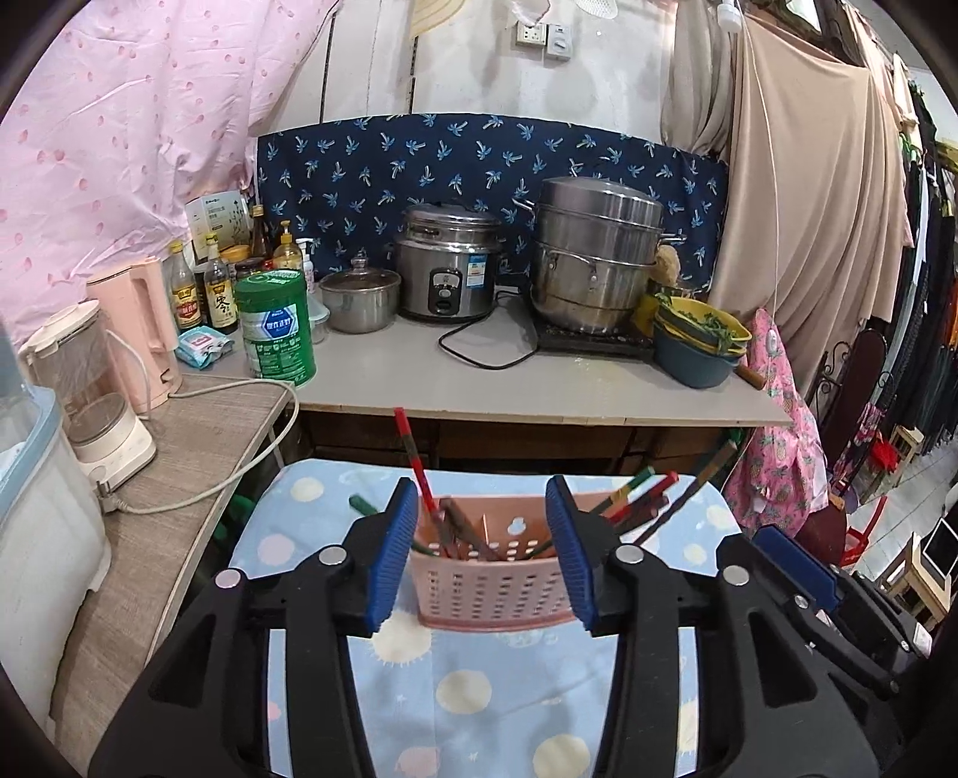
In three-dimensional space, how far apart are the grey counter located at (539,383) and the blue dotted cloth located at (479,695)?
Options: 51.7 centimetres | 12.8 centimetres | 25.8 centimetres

51.7 centimetres

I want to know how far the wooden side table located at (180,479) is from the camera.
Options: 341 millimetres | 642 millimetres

341 millimetres

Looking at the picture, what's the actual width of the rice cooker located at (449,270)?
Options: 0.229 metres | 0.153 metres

0.229 metres

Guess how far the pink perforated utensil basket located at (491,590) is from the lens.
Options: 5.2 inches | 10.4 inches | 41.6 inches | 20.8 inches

10.4 inches

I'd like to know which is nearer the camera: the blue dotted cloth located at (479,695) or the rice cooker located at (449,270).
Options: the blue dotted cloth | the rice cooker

the blue dotted cloth

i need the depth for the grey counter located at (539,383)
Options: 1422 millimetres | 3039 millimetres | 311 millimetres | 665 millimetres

665 millimetres

